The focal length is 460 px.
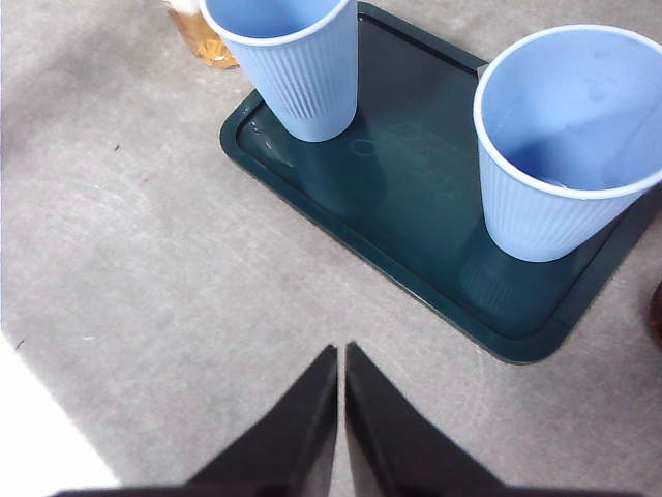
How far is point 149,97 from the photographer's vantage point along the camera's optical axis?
14.99 inches

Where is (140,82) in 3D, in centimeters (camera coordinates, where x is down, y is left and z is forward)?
(-13.7, 16.5, 38.8)

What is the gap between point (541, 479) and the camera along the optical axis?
240mm

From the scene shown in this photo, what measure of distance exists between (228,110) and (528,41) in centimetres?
23.2

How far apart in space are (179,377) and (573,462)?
0.228 meters

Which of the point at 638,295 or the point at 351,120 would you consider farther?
the point at 351,120

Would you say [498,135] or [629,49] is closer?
[629,49]

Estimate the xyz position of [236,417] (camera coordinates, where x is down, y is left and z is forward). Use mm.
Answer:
(101, 61, 277)

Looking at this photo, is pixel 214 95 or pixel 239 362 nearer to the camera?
pixel 239 362

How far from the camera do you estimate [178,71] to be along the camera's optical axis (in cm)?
38.6

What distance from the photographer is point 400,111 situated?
331 millimetres

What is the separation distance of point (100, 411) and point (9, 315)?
0.106 m

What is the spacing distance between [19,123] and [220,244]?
22.8 cm

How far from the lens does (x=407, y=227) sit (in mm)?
299

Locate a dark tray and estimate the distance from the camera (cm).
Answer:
(413, 217), 30.0 cm

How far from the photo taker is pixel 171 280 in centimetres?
31.8

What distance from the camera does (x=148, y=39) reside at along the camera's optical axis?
0.405m

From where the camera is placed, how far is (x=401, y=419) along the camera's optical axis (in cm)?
8.3
